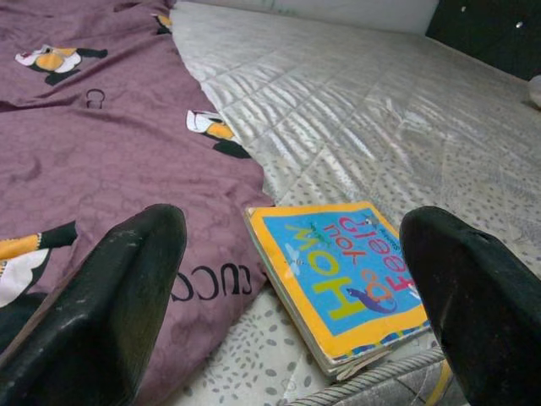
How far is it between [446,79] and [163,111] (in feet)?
3.093

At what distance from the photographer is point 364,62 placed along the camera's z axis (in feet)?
3.381

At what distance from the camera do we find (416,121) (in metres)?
0.721

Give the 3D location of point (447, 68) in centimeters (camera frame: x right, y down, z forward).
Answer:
(61.5, -47.8, 121.0)

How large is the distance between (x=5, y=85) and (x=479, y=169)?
75.0 cm

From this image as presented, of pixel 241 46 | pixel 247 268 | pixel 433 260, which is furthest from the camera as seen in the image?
pixel 241 46

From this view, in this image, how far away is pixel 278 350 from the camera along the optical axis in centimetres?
26.9

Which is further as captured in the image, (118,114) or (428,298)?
(118,114)

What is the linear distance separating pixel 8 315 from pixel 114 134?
0.833 ft

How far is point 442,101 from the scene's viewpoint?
868 mm

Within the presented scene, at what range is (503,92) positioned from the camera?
1092 millimetres

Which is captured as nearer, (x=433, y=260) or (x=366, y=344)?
(x=433, y=260)

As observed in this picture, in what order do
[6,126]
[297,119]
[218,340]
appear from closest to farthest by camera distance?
[218,340], [6,126], [297,119]

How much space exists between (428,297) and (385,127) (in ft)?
2.051

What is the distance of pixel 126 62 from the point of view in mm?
604

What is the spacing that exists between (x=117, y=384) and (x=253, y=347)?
8.54 inches

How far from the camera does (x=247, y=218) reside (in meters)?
0.337

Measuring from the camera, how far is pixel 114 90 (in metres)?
0.487

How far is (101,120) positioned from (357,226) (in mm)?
349

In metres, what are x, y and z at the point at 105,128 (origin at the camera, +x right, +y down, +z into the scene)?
(-0.212, -0.093, 0.431)

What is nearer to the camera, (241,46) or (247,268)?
(247,268)

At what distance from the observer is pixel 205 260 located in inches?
9.67

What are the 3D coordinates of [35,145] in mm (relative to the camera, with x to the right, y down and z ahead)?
(-265, -65, 381)
